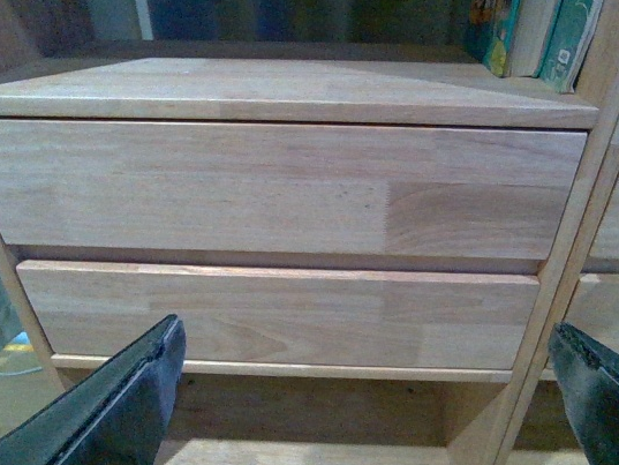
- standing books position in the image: column 533, row 15
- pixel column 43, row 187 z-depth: 45.4 cm
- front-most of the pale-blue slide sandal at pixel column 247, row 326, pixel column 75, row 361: pale-blue slide sandal not found
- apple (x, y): not found
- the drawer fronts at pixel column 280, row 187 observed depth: 43.1 cm
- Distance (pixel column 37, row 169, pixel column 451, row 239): 40.4 cm
